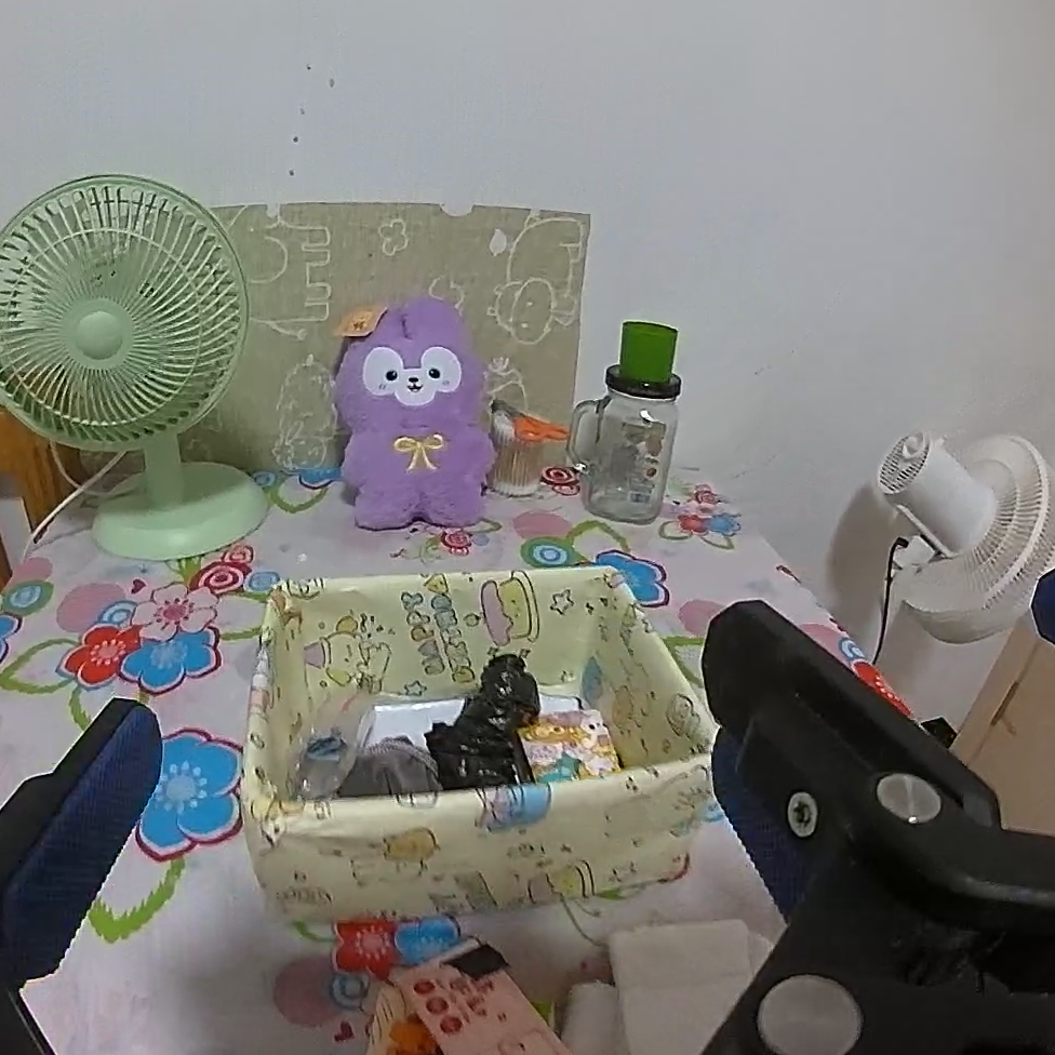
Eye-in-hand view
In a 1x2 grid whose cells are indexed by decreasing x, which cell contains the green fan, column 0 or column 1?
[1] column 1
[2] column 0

[1] column 1

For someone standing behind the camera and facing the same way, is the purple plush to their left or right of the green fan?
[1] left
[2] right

[2] right

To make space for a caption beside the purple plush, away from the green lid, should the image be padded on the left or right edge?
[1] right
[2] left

[2] left

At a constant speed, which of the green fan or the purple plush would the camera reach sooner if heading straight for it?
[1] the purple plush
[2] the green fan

[2] the green fan

